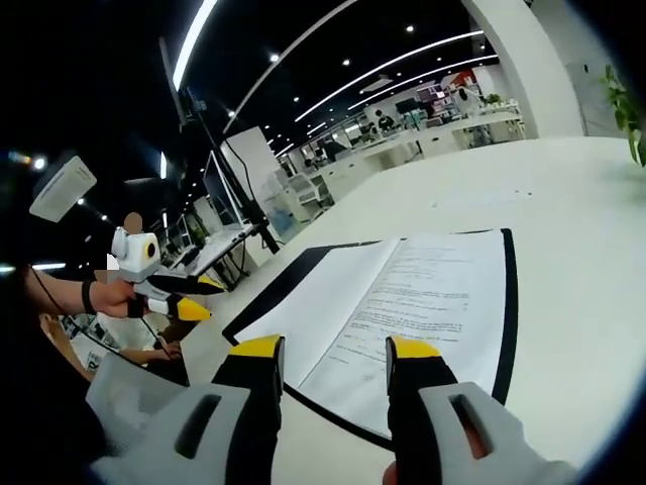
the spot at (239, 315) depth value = 432 millimetres
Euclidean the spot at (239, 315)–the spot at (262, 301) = 67 millimetres
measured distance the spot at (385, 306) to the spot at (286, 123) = 5948 millimetres
